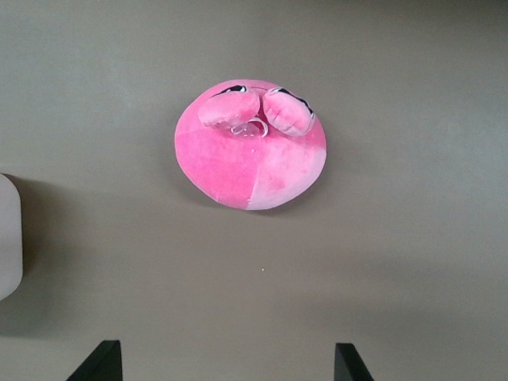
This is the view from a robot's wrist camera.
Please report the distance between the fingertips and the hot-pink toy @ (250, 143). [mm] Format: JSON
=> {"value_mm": 274}
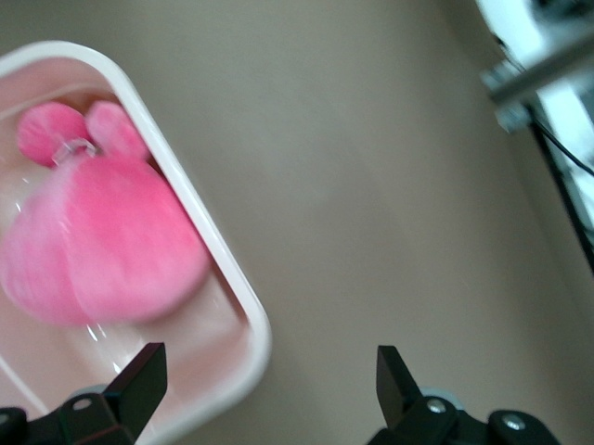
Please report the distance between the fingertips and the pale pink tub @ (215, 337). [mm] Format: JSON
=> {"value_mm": 262}
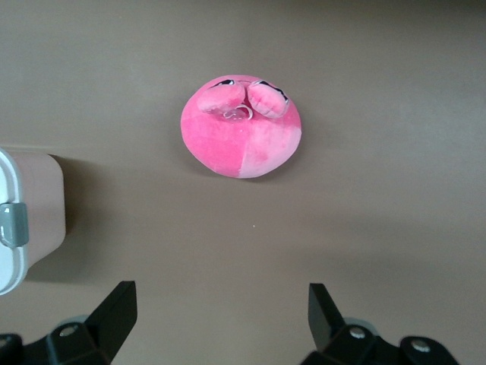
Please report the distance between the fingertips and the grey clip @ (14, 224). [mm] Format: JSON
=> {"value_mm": 408}
